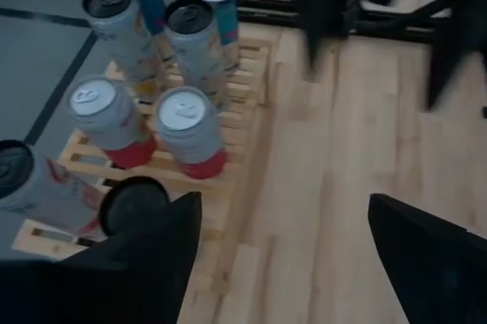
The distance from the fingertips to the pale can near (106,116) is 28 centimeters.
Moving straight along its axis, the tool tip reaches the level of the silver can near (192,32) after 24 centimeters.
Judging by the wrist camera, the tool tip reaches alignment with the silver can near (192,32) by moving up.
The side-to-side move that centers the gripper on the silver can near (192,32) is 9 centimeters to the left.
